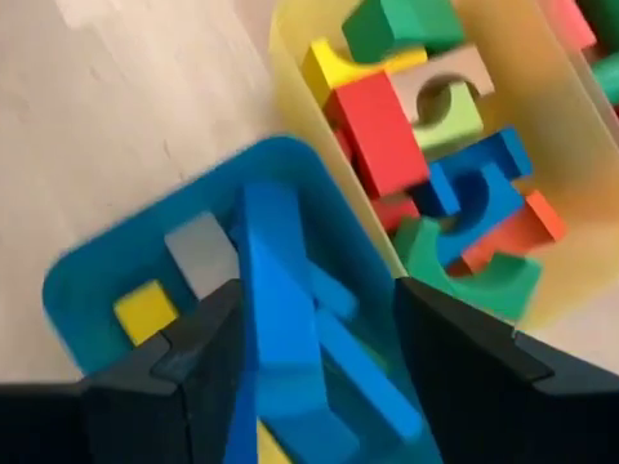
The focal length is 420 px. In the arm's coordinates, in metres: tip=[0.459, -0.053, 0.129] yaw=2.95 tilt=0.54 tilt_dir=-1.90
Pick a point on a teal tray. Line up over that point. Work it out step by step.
Teal tray: at (92, 290)
Going straight down, the gripper lands at: (287, 304)
Error right in the image ≈ -0.089 m
Error up in the image ≈ 0.006 m
Image right, in the arm's axes = (cos(yaw), sin(yaw)) = (cos(2.95), sin(2.95)) = (-0.982, 0.190)
Image up, in the arm's axes = (-sin(yaw), cos(yaw)) = (-0.190, -0.982)
Move = error right × image right + error up × image up = -0.089 × (-0.982, 0.190) + 0.006 × (-0.190, -0.982) = (0.086, -0.023) m
New position = tip + move = (0.459, -0.053) + (0.086, -0.023) = (0.545, -0.076) m
Distance to move = √(0.086² + (-0.023)²) = 0.089 m
Already lined up (within 0.02 m)? 0.089 ≥ 0.02, so no
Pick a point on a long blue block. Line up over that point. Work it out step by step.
Long blue block: at (276, 321)
Going straight down, the gripper lands at: (287, 304)
Error right in the image ≈ -0.005 m
Error up in the image ≈ -0.007 m
Image right, in the arm's axes = (cos(yaw), sin(yaw)) = (cos(2.95), sin(2.95)) = (-0.982, 0.190)
Image up, in the arm's axes = (-sin(yaw), cos(yaw)) = (-0.190, -0.982)
Move = error right × image right + error up × image up = -0.005 × (-0.982, 0.190) + (-0.007) × (-0.190, -0.982) = (0.006, 0.006) m
New position = tip + move = (0.459, -0.053) + (0.006, 0.006) = (0.465, -0.047) m
Distance to move = √(0.006² + 0.006²) = 0.008 m
Already lined up (within 0.02 m)? 0.008 < 0.02, so yes
